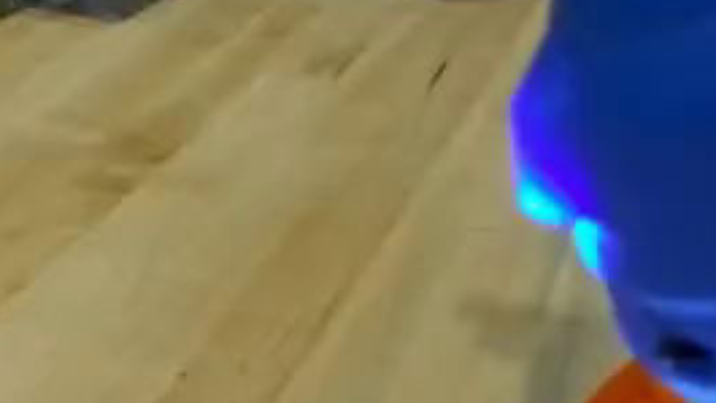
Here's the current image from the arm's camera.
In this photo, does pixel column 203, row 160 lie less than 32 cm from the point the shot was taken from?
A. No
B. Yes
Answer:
A.
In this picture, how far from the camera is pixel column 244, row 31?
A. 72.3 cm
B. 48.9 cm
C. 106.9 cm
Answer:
A.
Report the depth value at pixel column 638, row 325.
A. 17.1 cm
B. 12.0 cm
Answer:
B.
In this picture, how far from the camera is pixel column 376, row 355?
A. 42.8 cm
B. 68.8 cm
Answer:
A.
